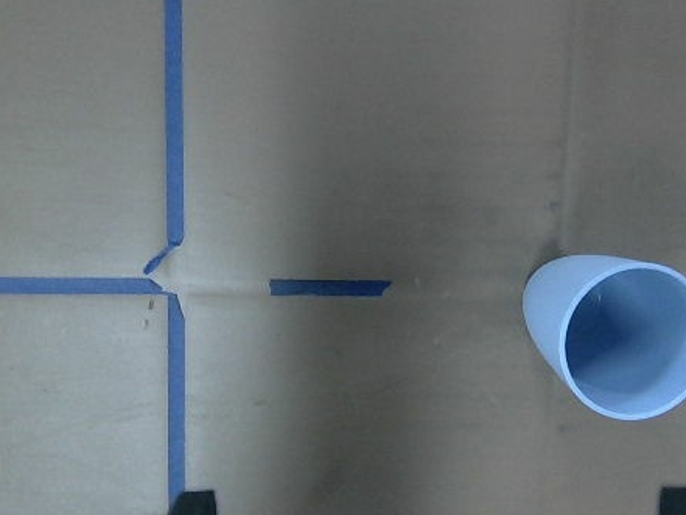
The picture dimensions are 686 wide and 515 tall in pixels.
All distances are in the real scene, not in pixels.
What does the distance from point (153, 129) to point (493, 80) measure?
20.5cm

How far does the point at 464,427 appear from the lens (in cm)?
46.2

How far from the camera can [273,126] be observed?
0.428 metres

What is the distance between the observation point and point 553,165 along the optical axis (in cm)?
43.7

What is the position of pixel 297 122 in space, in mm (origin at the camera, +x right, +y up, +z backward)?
(-27, 81, -428)

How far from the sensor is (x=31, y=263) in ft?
1.432

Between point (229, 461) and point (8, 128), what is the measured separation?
23.8 cm

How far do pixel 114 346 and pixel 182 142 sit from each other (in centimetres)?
13.0

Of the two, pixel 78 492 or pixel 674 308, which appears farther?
pixel 78 492

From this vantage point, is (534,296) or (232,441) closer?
(534,296)

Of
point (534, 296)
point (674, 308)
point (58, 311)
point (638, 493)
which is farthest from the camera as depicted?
point (638, 493)

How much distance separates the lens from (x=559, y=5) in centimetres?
42.2

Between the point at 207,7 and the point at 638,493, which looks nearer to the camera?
the point at 207,7

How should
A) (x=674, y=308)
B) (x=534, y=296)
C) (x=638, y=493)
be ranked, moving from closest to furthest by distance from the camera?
(x=674, y=308) < (x=534, y=296) < (x=638, y=493)

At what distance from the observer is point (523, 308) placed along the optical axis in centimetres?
43.9

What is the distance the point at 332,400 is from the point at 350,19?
23.3 cm

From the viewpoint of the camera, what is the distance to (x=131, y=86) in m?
0.422

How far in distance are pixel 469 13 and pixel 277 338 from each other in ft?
0.750

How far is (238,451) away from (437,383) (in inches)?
5.18

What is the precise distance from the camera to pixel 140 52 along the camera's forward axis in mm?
419

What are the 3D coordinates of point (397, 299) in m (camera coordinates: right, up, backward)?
(0.034, -0.026, -0.447)

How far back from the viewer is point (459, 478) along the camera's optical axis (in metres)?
0.467

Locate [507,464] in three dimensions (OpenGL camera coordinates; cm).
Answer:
(10.7, -13.4, -46.7)
